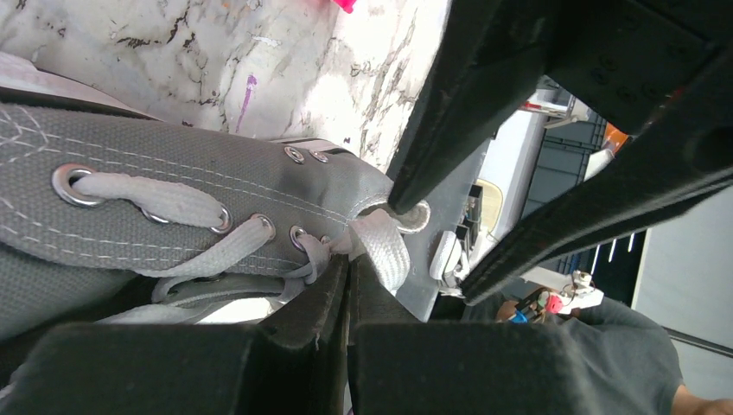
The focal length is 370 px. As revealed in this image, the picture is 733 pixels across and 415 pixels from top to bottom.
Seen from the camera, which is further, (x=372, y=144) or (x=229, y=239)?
(x=372, y=144)

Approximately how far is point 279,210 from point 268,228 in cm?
1.0

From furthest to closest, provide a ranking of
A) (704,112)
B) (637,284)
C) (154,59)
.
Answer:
(637,284)
(154,59)
(704,112)

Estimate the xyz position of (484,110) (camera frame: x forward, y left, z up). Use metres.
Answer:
(0.121, -0.037, 0.033)

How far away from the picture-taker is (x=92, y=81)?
11.0 cm

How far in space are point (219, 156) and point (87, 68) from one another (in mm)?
46

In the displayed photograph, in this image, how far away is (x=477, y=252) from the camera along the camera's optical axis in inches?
38.62

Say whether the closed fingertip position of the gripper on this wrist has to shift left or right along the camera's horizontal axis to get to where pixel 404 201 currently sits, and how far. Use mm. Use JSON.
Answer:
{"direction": "right", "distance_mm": 20}

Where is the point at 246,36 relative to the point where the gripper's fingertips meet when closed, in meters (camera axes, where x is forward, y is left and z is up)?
(0.010, 0.045, 0.094)

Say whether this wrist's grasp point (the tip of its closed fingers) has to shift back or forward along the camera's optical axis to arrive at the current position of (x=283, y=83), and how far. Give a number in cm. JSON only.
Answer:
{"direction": "forward", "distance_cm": 4.0}

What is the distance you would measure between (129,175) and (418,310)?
2.213 feet

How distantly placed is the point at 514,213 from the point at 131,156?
2524 millimetres

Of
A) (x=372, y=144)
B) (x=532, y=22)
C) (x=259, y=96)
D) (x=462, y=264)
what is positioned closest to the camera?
(x=532, y=22)

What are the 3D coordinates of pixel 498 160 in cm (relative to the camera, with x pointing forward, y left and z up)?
(253.1, -86.7, 34.9)

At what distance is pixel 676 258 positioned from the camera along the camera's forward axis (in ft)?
7.346

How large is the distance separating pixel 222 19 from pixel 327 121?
3.84 inches

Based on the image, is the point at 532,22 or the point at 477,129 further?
the point at 477,129

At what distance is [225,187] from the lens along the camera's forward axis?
0.107 meters

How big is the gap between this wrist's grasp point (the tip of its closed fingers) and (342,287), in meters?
0.043

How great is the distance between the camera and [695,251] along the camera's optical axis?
221.5 centimetres

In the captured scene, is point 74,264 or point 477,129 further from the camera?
point 477,129

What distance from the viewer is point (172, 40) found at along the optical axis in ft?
0.424

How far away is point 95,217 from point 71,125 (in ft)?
0.063

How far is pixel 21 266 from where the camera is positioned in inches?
2.67

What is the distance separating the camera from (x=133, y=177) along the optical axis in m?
0.082

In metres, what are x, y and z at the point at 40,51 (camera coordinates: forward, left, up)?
(0.098, 0.087, 0.042)

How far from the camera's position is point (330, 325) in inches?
3.12
